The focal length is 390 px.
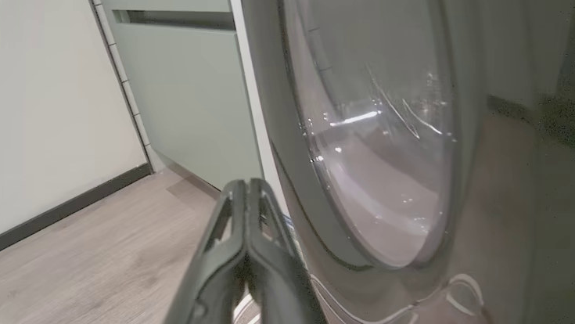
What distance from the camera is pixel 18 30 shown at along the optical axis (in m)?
0.873

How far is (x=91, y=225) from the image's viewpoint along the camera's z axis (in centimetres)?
103.2

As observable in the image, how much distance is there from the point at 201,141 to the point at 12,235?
63.8 centimetres

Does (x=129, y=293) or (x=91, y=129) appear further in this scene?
(x=91, y=129)

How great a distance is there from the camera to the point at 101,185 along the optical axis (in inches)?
44.67

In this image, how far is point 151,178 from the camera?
3.981 feet

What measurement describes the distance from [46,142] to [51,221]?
243mm

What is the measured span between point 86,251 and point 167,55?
542 millimetres

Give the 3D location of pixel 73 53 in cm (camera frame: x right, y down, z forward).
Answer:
(-57.8, -29.4, 97.4)

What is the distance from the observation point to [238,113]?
0.697 m

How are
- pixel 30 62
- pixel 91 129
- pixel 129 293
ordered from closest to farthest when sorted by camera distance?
pixel 129 293, pixel 30 62, pixel 91 129

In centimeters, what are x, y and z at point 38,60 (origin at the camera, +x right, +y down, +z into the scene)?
(-64.3, -26.4, 92.2)

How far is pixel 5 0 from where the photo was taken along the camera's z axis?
0.839 m

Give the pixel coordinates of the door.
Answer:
[527,161]

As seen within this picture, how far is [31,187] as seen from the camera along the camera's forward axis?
999 millimetres

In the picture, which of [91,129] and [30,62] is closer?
[30,62]

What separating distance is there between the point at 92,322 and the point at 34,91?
61.6 cm

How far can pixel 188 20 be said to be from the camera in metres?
0.725
